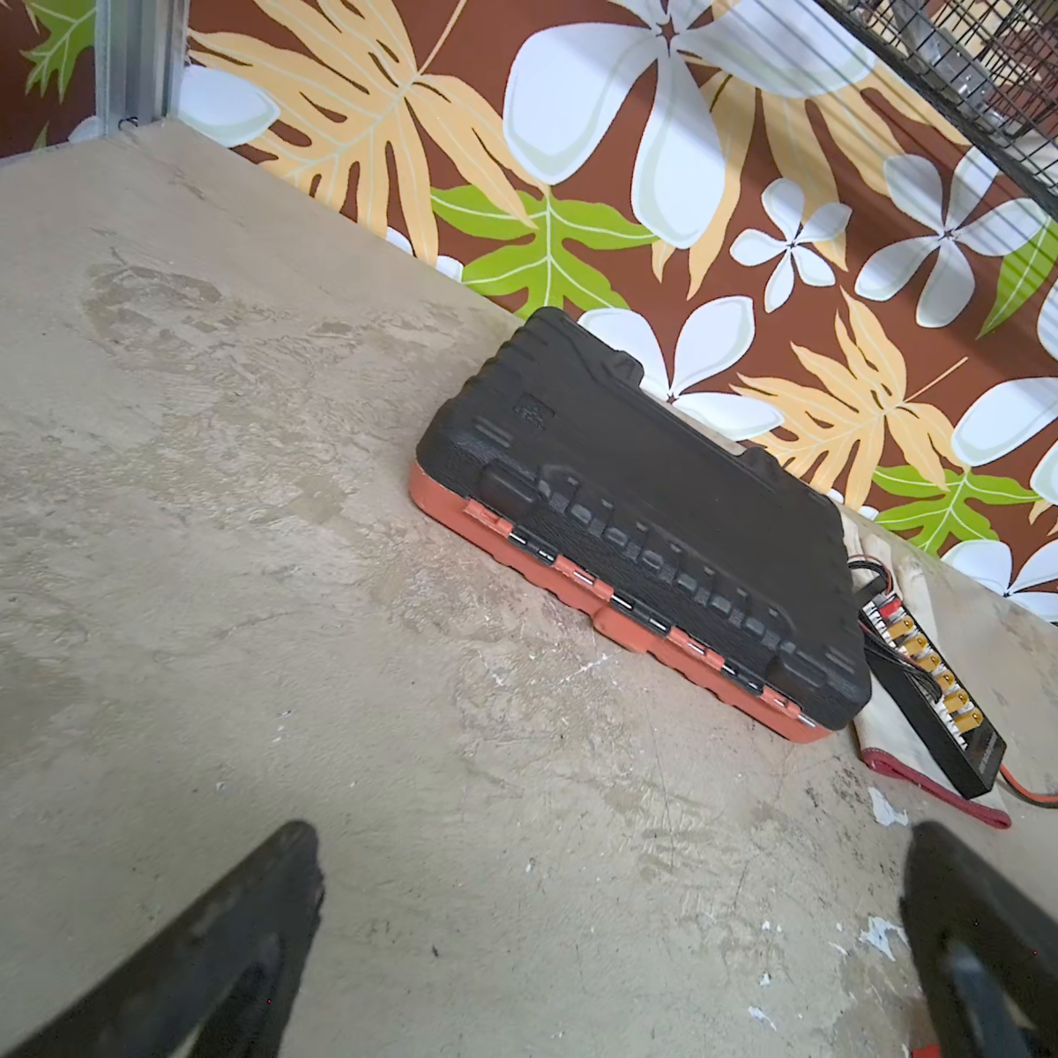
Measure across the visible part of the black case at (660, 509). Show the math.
Real size: about 25.4 cm
Opposite edges: (471, 378), (862, 649)
Size in pixels = sqrt((862 - 471)^2 + (649 - 378)^2) = 476 px
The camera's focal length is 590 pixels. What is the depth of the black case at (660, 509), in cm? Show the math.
Distance = focal length * real size / size in pixels = 590 * 25.4 / 476 = 31.5 cm
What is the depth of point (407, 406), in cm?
35.8
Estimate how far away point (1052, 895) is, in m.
0.382
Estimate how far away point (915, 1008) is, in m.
0.275
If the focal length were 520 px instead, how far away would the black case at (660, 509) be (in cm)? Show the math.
Distance = focal length * real size / size in pixels = 520 * 25.4 / 476 = 27.7 cm
